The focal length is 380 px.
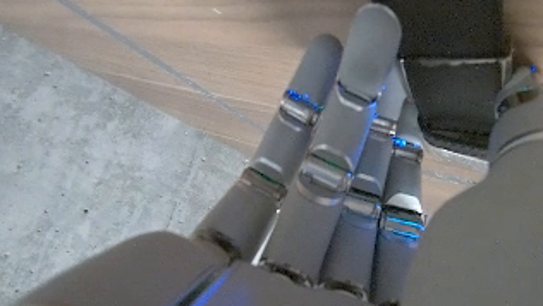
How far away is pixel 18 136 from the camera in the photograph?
49.5 cm

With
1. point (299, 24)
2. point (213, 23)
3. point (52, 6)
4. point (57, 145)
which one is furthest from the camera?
point (57, 145)

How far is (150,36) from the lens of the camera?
0.930 feet

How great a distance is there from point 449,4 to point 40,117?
1.653ft

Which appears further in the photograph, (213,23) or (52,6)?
(52,6)

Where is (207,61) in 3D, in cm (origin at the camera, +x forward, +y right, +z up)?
(27.7, -3.8, 5.4)

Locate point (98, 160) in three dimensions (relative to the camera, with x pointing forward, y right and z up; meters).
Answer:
(0.556, -0.211, -0.014)

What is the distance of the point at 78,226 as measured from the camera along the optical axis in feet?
1.81

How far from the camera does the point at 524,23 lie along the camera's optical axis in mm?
102

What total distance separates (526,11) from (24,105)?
1.687 feet

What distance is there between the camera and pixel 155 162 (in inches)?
24.05

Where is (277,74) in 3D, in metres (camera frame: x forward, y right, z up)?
(0.242, 0.006, 0.042)

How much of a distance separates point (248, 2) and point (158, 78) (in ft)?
0.79

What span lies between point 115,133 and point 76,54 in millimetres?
134

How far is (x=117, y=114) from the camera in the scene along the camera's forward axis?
56.5 centimetres

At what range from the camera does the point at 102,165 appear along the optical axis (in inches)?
22.02

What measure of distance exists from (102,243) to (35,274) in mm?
77

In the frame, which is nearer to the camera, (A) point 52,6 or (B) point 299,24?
(B) point 299,24

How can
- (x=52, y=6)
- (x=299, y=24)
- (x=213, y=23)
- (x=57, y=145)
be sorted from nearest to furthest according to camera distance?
(x=299, y=24) → (x=213, y=23) → (x=52, y=6) → (x=57, y=145)

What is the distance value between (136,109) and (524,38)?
537 millimetres

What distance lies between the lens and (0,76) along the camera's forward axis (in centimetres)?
47.7

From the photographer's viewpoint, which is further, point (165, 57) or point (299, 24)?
point (165, 57)

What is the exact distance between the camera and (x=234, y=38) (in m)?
0.22
